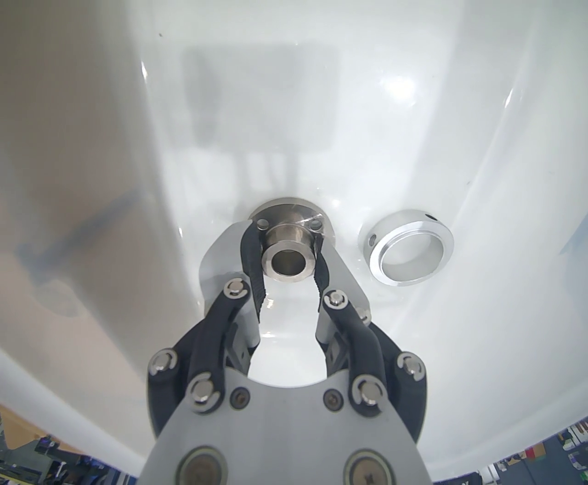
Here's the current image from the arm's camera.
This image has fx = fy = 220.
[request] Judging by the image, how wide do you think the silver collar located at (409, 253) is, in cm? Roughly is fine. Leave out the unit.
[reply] 5
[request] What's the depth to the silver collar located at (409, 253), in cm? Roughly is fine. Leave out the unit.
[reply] 14
